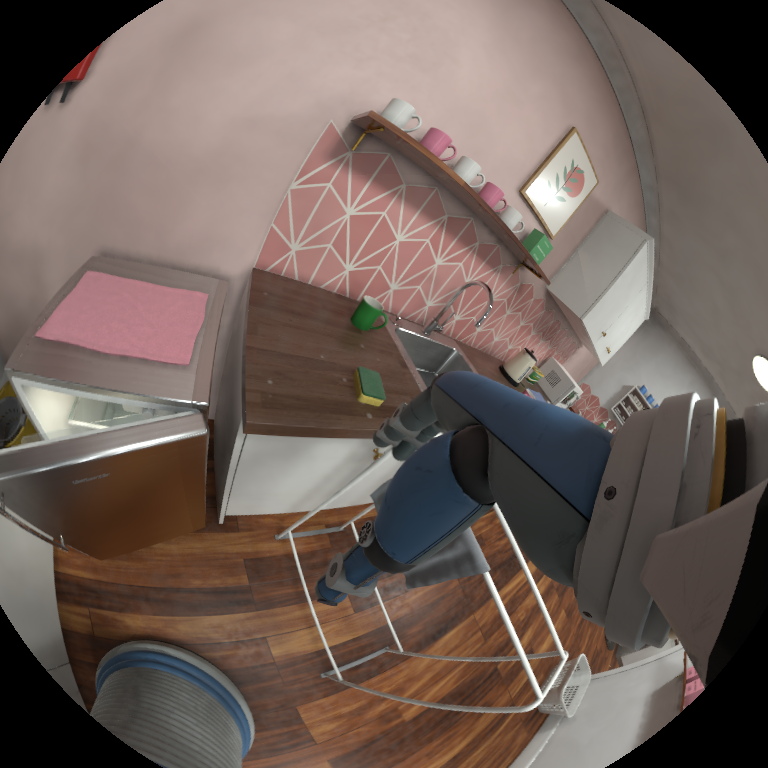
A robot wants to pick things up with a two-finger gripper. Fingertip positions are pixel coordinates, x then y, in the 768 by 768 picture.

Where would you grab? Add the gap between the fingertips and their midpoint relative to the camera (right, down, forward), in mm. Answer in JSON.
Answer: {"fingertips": [[353, 391], [382, 406]], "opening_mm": 81, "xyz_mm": [-38, 36, 642]}

